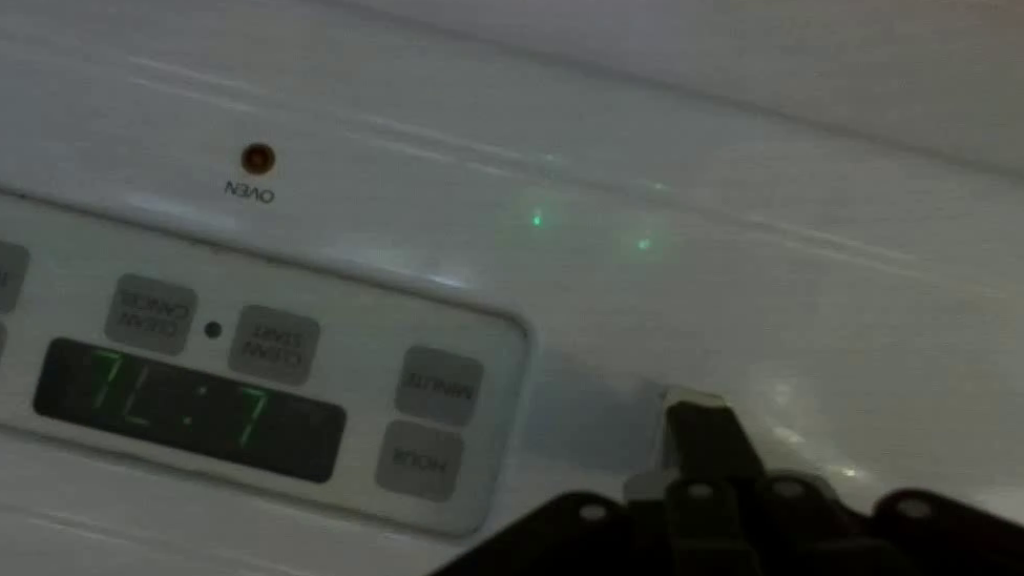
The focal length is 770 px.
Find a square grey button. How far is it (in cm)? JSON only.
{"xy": [420, 459], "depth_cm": 18.0}
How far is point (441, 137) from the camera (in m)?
0.184
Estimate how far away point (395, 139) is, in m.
0.183
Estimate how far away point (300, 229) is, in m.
0.181
